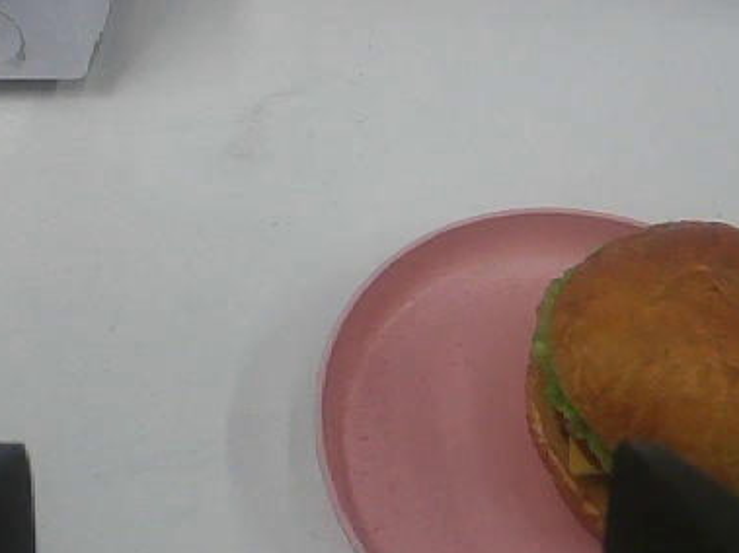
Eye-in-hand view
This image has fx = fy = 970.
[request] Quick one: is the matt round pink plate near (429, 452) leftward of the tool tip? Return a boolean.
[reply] false
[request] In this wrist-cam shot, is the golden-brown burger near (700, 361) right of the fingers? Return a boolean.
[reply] true
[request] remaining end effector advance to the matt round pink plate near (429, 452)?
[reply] 22.5 cm
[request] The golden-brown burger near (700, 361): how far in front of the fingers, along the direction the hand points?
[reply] 16.3 cm
